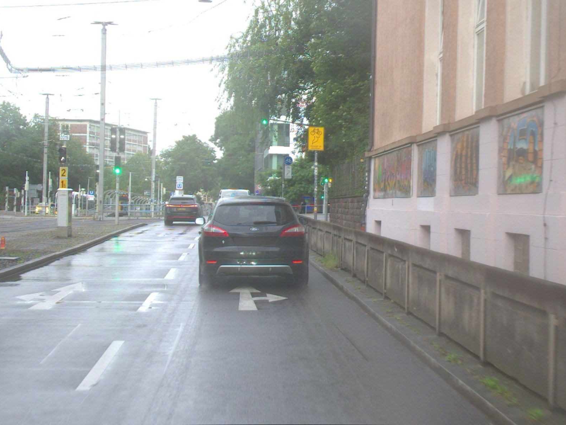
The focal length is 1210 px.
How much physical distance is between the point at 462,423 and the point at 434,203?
18634 millimetres

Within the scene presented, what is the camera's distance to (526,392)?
27.9ft

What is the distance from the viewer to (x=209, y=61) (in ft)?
156

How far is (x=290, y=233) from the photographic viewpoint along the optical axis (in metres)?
18.7

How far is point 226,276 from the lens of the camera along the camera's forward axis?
61.4ft

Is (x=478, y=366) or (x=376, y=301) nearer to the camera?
(x=478, y=366)

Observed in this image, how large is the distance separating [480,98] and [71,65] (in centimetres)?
2694

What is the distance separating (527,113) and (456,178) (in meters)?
5.50

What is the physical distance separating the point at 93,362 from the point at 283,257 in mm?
8115

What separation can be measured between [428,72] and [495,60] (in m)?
5.64

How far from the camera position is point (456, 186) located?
2335 centimetres

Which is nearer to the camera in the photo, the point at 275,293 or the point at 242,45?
the point at 275,293

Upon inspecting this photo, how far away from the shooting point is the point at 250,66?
176 feet

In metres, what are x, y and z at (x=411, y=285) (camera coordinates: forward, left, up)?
(14.69, -1.56, -0.88)

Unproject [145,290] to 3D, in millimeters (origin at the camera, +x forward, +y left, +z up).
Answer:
(18455, 2094, -1174)

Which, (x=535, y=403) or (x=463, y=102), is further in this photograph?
(x=463, y=102)

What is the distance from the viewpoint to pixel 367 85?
43.6 meters

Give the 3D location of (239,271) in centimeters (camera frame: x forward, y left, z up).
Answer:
(1875, 67, -90)

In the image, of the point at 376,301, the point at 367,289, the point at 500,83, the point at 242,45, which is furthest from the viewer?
the point at 242,45

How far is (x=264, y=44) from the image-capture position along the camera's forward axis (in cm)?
5462

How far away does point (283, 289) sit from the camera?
18.9 meters

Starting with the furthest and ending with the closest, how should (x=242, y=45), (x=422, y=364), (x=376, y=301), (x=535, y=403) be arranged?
(x=242, y=45)
(x=376, y=301)
(x=422, y=364)
(x=535, y=403)

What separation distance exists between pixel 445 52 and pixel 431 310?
15188mm
